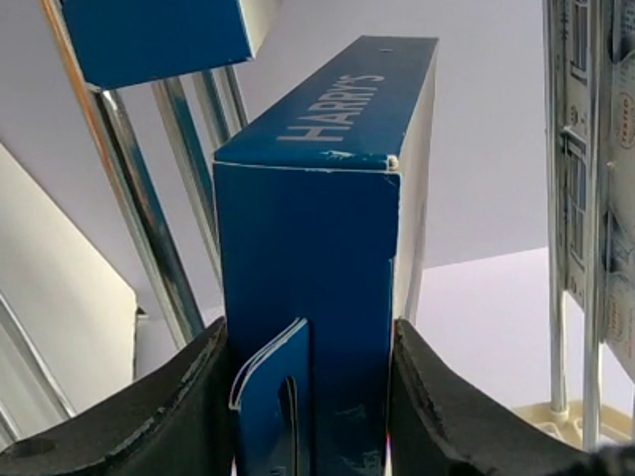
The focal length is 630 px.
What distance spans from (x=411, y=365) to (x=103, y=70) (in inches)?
3.26

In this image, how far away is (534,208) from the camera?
1.933ft

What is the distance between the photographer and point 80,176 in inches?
19.24

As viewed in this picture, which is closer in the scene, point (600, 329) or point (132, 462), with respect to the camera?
point (132, 462)

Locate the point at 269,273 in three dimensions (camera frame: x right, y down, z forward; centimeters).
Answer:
(-0.9, 0.7, 11.8)

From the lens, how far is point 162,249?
16.4 cm

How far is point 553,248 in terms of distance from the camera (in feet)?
1.207

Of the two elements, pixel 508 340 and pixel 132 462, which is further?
pixel 508 340

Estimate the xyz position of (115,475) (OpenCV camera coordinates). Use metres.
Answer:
(-0.021, 0.024, 0.064)

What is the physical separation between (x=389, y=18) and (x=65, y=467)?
14.99 inches

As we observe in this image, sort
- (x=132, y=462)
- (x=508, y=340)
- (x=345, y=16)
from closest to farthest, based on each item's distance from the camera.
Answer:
(x=132, y=462), (x=345, y=16), (x=508, y=340)

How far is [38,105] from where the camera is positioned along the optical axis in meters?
0.427

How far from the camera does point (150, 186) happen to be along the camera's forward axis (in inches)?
6.23

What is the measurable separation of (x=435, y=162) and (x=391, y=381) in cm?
41.5

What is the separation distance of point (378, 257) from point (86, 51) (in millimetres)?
70

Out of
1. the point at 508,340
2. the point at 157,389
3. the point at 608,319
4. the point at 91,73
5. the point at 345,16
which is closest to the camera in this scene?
the point at 157,389

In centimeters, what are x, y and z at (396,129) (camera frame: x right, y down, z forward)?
(1.6, -2.1, 12.3)

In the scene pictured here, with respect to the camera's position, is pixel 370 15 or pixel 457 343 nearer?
pixel 370 15

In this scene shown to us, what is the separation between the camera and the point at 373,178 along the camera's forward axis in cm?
10.7

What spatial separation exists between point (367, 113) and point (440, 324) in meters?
0.509

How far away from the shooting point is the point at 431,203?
0.564 metres

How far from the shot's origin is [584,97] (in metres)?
0.292

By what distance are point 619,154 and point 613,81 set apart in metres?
0.031
